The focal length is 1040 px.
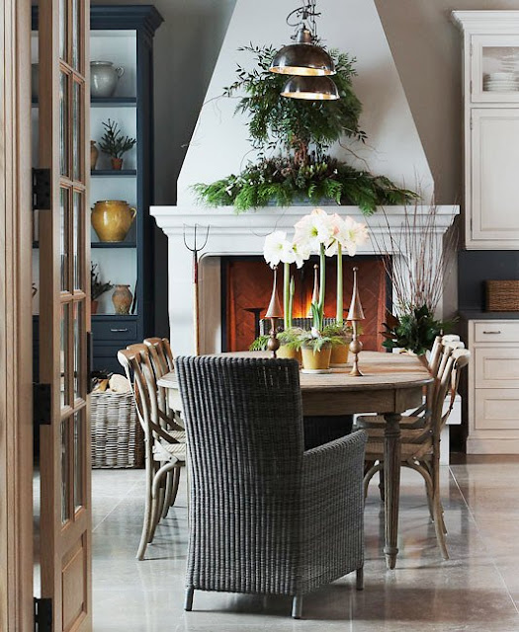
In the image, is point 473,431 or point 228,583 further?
point 473,431

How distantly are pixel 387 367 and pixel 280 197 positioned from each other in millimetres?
2300

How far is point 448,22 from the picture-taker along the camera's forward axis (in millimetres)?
7500

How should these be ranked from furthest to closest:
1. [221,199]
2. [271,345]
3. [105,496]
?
[221,199], [105,496], [271,345]

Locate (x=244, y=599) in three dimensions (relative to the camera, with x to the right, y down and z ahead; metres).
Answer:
(-0.06, 1.08, 3.94)

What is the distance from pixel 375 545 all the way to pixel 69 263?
233cm

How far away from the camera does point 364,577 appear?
420 cm

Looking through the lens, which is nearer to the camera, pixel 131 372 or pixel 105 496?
pixel 131 372

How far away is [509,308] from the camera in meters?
7.24

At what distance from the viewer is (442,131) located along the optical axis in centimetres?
757

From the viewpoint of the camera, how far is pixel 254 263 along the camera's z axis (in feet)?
24.3

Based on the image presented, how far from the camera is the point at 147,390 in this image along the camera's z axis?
454 centimetres

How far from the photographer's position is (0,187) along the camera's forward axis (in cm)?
259

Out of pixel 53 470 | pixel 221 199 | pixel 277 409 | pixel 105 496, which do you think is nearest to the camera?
pixel 53 470

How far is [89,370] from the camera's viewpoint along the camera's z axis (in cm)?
313

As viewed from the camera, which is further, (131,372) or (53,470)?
(131,372)

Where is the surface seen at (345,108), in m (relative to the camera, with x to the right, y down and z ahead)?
(0.57, -1.38, 6.90)

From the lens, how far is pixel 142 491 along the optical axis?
5.92 metres

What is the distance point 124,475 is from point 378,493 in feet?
5.25

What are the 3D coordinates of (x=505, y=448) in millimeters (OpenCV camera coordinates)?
(1667, 900, 7023)

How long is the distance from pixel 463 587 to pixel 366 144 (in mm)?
3711

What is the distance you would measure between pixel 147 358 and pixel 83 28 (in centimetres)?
181

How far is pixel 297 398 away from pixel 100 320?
380cm
